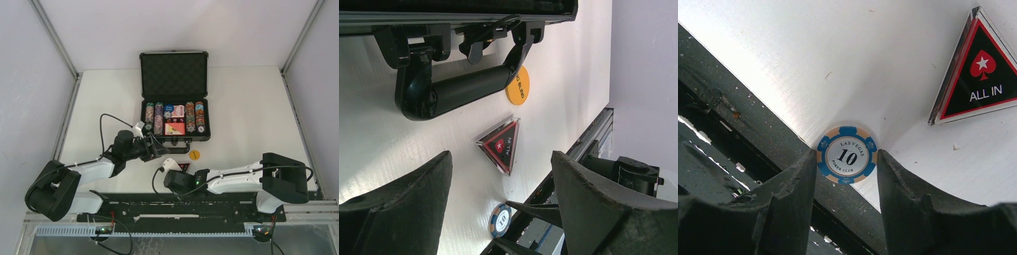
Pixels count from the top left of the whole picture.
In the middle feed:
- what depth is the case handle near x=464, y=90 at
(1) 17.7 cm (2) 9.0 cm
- 1
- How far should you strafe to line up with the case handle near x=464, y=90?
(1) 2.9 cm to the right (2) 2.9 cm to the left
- 2
